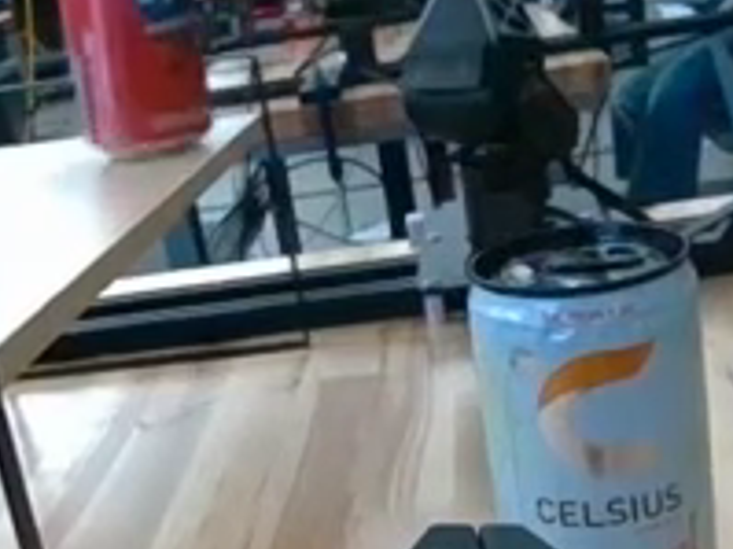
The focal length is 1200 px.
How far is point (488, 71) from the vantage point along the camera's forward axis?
70.0 centimetres

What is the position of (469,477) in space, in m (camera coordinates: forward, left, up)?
(0.538, -0.047, -0.093)

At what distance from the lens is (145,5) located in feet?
1.962

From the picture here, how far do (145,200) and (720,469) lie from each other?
26.9 centimetres

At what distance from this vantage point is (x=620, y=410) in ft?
0.941

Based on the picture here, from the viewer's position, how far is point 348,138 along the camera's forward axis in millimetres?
1824

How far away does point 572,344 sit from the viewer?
28.2cm

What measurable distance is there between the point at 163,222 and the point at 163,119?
0.131 meters

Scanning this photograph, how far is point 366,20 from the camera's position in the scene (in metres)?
1.910

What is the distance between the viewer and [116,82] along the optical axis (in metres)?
0.608

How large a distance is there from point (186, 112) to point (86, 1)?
71 mm

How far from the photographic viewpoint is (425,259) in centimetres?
77.8

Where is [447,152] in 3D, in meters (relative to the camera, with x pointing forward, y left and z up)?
(0.774, -0.052, 0.076)

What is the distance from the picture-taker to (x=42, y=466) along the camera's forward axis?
62.9cm

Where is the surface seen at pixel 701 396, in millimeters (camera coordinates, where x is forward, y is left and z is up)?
(301, -85, -31)
